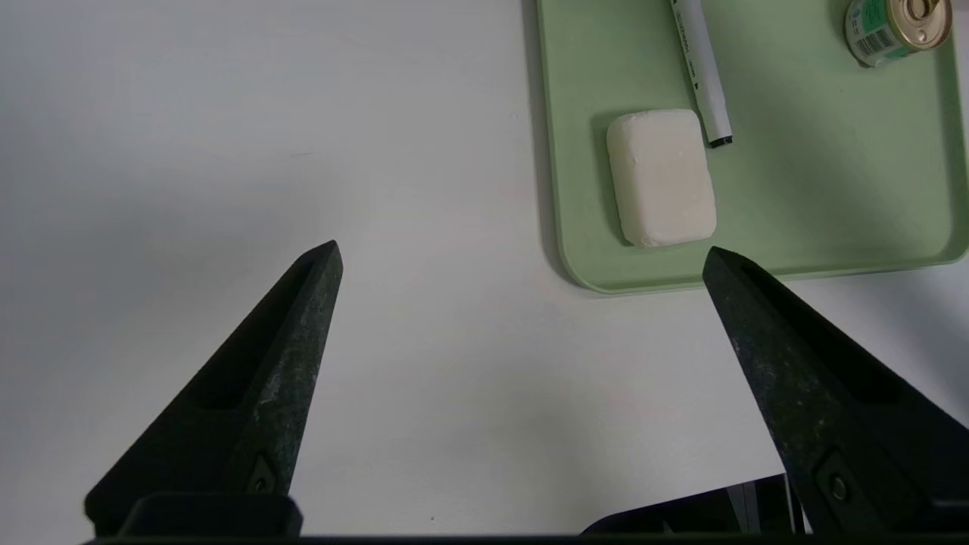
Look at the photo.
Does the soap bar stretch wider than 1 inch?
yes

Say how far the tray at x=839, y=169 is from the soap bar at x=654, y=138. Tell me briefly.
Approximately 7.5 inches.

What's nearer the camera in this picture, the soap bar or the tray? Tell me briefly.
Going with the soap bar.

